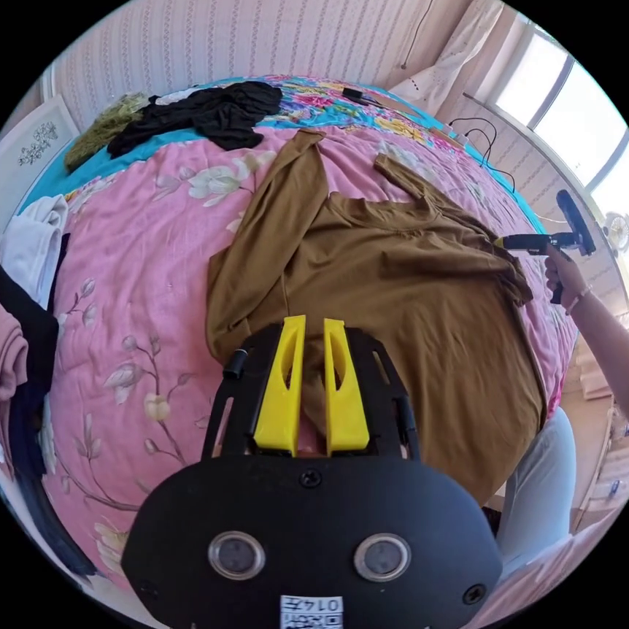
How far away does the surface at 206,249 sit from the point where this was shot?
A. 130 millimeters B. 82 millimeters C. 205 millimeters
C
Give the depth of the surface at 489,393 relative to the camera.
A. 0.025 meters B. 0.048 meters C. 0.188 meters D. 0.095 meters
C
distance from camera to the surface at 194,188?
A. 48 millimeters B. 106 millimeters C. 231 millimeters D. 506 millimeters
C
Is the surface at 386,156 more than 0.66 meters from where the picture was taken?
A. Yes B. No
B
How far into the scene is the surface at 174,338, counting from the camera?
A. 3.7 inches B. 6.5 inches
B
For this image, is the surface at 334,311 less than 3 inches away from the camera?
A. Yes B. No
B
